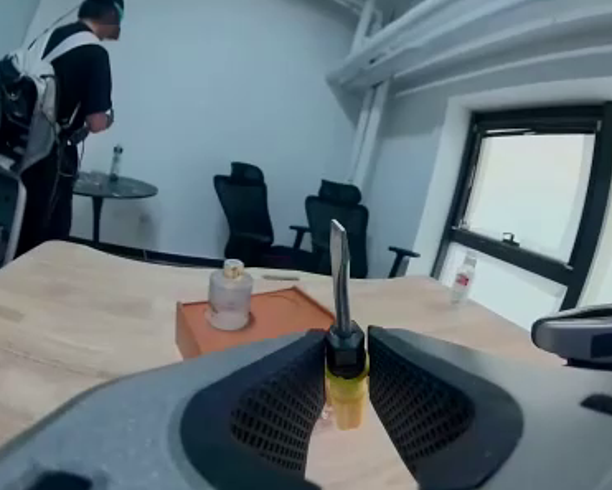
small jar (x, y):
[231, 297]
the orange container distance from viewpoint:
16.9 inches
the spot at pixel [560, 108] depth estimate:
32.2 inches
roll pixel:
Not in the image
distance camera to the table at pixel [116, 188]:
54.1 inches
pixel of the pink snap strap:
Not in view
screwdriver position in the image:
[343, 388]
